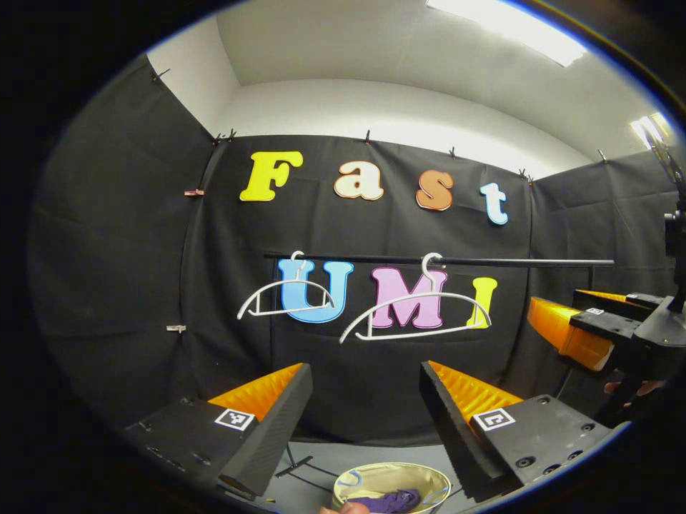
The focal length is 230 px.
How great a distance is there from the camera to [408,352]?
3.131ft

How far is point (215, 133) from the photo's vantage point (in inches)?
40.94

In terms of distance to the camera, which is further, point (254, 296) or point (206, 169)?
point (206, 169)

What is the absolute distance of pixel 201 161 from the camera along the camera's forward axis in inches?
37.00

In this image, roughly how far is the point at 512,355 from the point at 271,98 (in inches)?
108.53

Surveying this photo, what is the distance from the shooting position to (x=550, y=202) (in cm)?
91.5

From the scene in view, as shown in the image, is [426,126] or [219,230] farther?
[426,126]

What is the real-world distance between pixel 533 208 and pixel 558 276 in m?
0.522

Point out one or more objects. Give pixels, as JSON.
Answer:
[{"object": "black rail", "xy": [517, 262]}, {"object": "purple garment", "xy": [395, 500]}, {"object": "beige round hamper", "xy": [395, 467]}]

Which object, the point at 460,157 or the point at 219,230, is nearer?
the point at 219,230

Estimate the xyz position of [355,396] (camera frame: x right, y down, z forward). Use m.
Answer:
(0.042, 0.782, 0.932)

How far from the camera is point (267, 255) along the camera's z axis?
75.6cm

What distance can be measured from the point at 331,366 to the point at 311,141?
1268mm

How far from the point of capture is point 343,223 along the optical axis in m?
1.021

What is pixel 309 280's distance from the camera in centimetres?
97.6

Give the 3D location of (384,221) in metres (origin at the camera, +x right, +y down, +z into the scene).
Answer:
(0.191, -0.186, 1.030)

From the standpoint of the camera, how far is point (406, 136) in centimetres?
111.7

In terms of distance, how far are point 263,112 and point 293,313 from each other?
1.673 m
